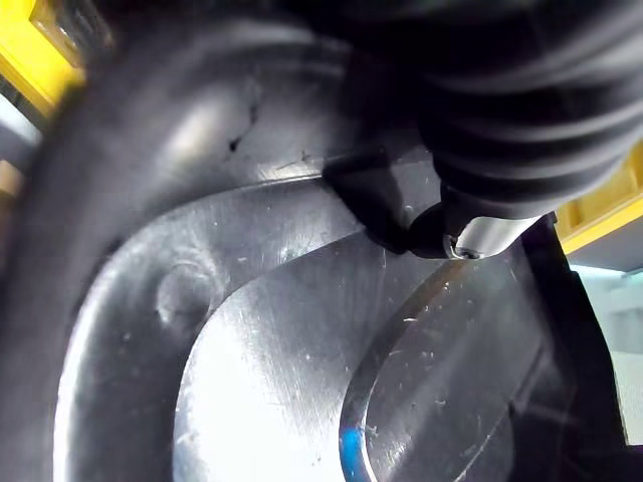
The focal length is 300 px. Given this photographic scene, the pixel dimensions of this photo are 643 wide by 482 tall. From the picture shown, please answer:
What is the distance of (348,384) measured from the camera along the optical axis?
0.328 feet

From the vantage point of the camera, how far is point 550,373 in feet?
0.61

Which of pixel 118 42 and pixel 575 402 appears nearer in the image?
pixel 118 42

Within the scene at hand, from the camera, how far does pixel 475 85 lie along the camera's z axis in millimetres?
58

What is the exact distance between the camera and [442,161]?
0.264ft

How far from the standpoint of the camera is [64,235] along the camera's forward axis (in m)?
0.08

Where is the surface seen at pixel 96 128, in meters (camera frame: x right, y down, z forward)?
(-0.056, -0.030, 0.073)

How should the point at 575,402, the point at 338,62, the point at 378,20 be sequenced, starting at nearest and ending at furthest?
the point at 378,20
the point at 338,62
the point at 575,402

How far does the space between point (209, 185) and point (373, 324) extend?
74 mm

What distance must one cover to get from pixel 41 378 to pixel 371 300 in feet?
0.31

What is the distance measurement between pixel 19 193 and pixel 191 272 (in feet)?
0.14

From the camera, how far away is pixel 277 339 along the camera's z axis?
0.304 feet

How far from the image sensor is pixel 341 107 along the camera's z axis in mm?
95

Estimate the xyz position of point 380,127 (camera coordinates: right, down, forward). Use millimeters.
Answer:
(18, -43, 106)

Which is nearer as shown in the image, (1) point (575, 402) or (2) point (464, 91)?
(2) point (464, 91)

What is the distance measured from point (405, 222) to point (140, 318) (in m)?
0.10

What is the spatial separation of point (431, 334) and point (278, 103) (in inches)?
4.39

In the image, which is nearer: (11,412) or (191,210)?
(11,412)

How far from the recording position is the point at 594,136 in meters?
0.06

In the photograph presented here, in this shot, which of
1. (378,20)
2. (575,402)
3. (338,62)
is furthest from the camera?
(575,402)

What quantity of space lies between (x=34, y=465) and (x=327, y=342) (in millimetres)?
75

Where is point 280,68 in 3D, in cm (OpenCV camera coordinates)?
(-1.3, -4.7, 7.9)

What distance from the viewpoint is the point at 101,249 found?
8.3 cm
